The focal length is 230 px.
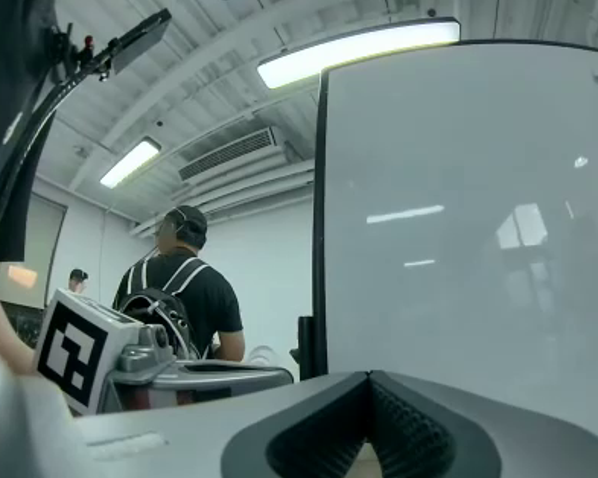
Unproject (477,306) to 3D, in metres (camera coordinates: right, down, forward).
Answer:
(0.218, 0.084, 0.220)

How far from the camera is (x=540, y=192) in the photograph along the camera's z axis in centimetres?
20.9

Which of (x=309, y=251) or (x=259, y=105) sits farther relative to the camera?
(x=309, y=251)

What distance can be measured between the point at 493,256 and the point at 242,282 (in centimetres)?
289.8

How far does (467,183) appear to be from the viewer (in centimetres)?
27.2

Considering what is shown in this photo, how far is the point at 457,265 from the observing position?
24.8 cm

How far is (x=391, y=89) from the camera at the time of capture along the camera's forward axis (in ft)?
1.31

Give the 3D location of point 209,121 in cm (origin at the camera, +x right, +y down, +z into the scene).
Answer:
(-88.7, -110.3, 213.3)

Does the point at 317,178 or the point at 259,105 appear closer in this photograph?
the point at 317,178

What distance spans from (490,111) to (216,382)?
1.704 feet

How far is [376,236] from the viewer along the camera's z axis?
1.035 ft

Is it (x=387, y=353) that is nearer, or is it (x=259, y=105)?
(x=387, y=353)

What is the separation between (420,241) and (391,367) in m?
0.18

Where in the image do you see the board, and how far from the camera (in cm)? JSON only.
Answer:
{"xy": [550, 223], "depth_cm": 19.3}

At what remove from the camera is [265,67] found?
4.213 ft

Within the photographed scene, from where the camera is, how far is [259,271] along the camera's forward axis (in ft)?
9.30

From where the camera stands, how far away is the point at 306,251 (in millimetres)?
2597

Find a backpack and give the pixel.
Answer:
[180,297]

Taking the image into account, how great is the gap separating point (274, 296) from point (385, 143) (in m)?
2.45
